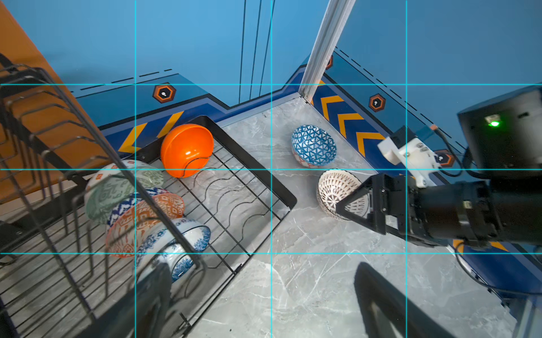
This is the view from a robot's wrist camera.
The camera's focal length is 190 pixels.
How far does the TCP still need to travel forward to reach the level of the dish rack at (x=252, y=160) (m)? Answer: 0.306 m
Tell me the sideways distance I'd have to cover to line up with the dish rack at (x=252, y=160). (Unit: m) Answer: left: 0.020 m
